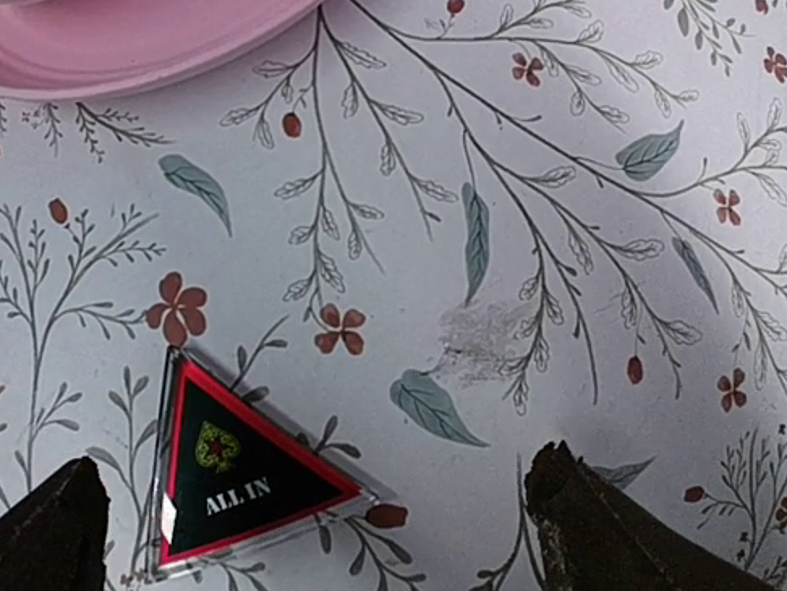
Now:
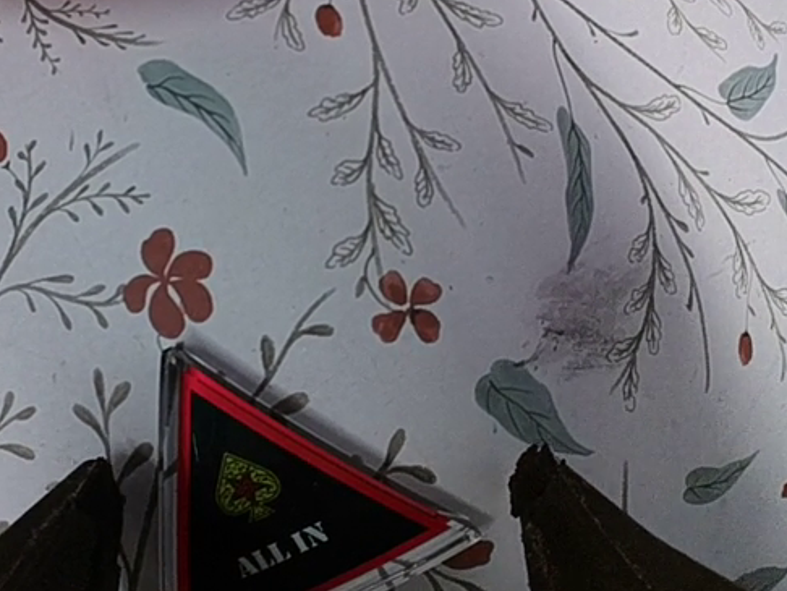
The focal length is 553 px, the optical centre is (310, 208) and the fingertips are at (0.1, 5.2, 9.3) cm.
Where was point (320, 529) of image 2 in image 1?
[265, 483]
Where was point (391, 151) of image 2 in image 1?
[331, 219]
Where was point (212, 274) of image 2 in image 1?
[206, 303]
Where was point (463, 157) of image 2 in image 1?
[385, 223]
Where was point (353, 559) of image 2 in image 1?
[289, 508]
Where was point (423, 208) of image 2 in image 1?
[353, 259]
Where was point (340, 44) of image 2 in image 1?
[299, 143]
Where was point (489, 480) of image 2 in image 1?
[402, 458]
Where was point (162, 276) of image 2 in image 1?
[173, 304]
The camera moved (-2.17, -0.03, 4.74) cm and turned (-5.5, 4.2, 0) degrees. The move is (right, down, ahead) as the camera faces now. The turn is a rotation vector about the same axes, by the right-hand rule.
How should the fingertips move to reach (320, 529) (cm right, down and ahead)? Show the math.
Same point in image 1: (265, 483)
Lens distortion: noticeable, but triangulation still works here
With the camera's turn undone = (265, 483) rotated by (5.5, -4.2, 0) degrees = (227, 422)
Disparity in y = 422 − 529 = -107 px
Pixels from centre = 422 − 208 = 214 px
Depth = (focal length × move down − pixels from centre × move ahead) / disparity = (553 × (-0.03) − 214 × 4.74) / (-107) = (-16.59 − 1014.36) / (-107) = -1030.95 / (-107) = 9.6 cm
Right of the camera ≈ 0.2 cm
Down from the camera ≈ 6.3 cm
Offset = (right, down, depth) − fingertips = (0.2, 6.3, 9.6) − (0.1, 5.2, 9.3) = (0.1, 1.1, 0.3) cm
Between the fingers? maybe
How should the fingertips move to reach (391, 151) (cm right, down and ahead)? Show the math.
Same point in image 1: (331, 219)
Lens distortion: small
With the camera's turn undone = (331, 219) rotated by (5.5, -4.2, 0) degrees = (290, 166)
Disparity in x = 290 − 391 = -101 px
Pixels from centre = 290 − 310 = -20 px
Depth = (focal length × move right − pixels from centre × move ahead) / disparity = (553 × (-2.17) − (-20) × 4.74) / (-101) = (-1200.01 − (-94.8)) / (-101) = -1105.21 / (-101) = 10.9 cm
Right of the camera = (x − centre x) × depth / focal length = (391 − 310) × 10.9 / 553 = 1.6 cm
Down from the camera = (y − centre y) × depth / focal length = (151 − 208) × 10.9 / 553 = -1.1 cm
Offset = (right, down, depth) − fingertips = (1.6, -1.1, 10.9) − (0.1, 5.2, 9.3) = (1.5, -6.3, 1.6) cm
Between the fingers? no
